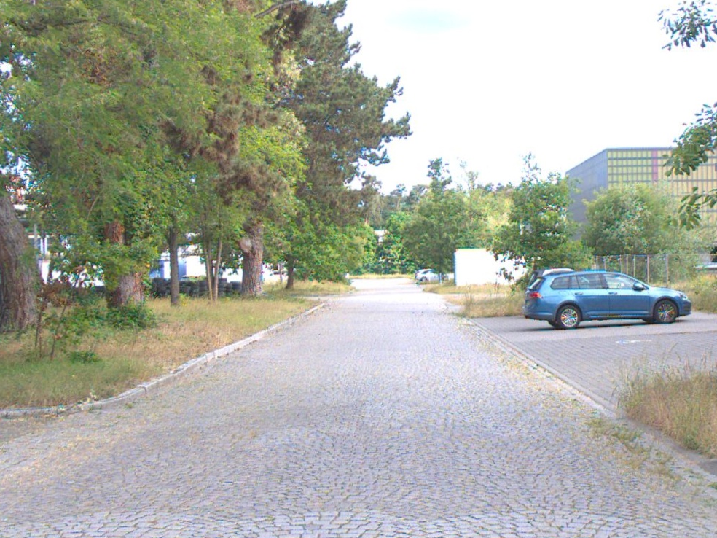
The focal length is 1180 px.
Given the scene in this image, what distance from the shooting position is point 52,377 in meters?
15.6

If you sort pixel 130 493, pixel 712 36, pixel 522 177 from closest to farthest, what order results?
pixel 130 493, pixel 712 36, pixel 522 177

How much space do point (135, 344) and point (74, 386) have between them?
662 centimetres

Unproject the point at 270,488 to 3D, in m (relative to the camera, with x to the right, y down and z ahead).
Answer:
(-0.62, 1.47, 8.30)

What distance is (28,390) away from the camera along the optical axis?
570 inches

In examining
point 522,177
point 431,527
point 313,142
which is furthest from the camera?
point 313,142

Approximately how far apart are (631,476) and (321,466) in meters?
2.39

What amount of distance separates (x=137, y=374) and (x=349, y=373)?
3109 mm

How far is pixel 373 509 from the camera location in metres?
7.58

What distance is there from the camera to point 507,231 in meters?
42.9

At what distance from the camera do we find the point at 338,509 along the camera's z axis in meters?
7.43

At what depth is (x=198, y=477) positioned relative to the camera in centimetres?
888

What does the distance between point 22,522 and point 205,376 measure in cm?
1181

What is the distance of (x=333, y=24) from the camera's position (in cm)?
5397

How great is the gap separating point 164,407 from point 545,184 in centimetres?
2995

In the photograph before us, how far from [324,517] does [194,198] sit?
3329 cm

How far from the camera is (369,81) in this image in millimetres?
53746

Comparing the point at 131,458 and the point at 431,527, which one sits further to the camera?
the point at 131,458

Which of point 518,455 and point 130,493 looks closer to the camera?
point 130,493

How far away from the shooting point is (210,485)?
845cm

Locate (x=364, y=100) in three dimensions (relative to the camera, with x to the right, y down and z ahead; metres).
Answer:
(0.24, -6.36, 46.50)

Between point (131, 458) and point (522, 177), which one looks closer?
point (131, 458)

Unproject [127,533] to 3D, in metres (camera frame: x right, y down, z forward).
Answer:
(-1.36, 1.48, 6.96)
